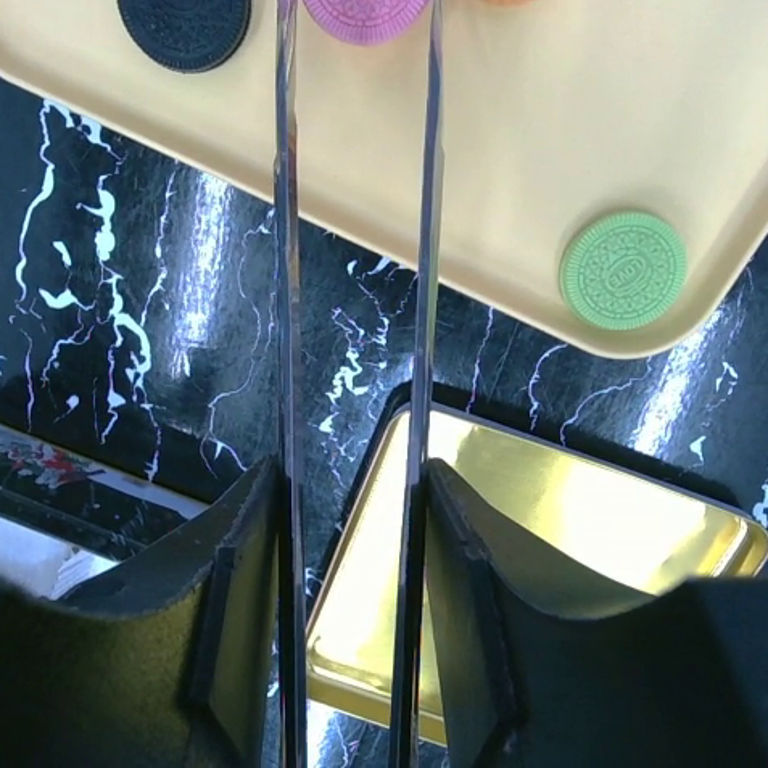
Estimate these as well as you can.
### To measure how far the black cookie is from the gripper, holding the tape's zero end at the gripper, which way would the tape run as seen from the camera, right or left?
Left.

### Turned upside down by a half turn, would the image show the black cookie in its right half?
Yes.

